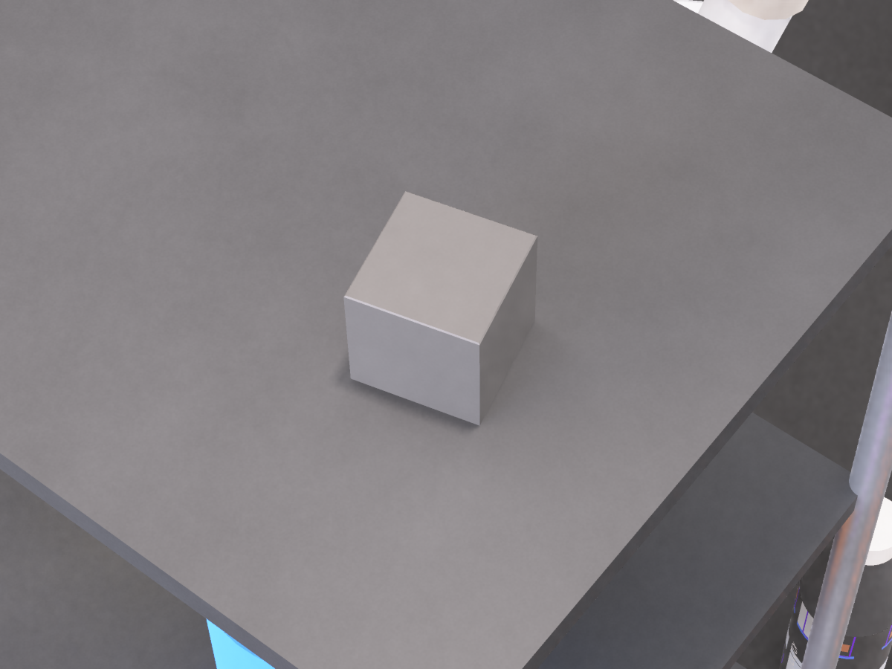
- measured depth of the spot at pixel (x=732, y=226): 617 mm
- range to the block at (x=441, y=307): 556 mm
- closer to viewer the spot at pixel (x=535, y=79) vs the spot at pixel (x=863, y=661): the spot at pixel (x=535, y=79)
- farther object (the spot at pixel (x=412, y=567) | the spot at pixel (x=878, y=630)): the spot at pixel (x=878, y=630)
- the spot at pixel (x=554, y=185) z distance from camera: 626 mm
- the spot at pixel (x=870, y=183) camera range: 625 mm
